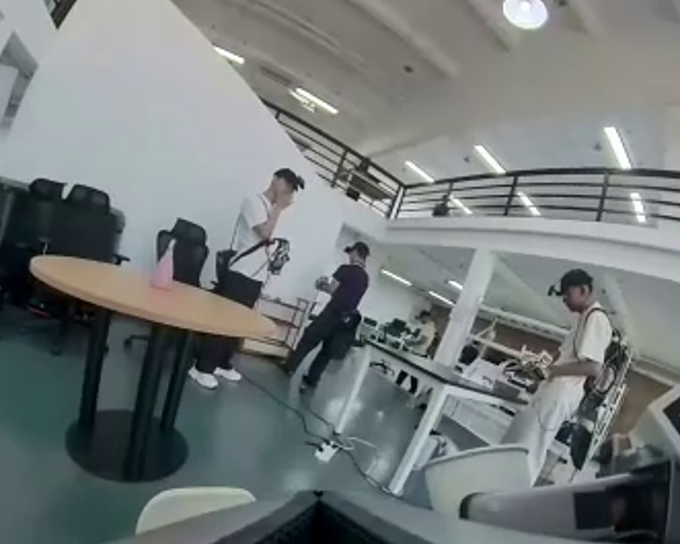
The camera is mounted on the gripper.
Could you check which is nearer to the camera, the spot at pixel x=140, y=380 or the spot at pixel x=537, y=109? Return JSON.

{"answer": "spot at pixel x=140, y=380"}

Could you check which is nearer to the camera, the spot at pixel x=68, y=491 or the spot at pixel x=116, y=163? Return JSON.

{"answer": "spot at pixel x=68, y=491"}

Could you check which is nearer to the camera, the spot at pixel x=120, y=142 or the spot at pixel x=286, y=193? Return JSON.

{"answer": "spot at pixel x=286, y=193"}

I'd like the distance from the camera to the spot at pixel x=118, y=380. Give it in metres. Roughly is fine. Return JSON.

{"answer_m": 1.5}

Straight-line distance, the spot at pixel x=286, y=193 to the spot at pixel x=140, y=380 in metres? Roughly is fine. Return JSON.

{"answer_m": 1.6}

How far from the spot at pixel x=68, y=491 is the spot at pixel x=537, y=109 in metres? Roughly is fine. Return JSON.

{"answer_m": 6.8}

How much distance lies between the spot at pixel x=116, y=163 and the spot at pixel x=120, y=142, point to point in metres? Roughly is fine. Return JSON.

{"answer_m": 0.2}

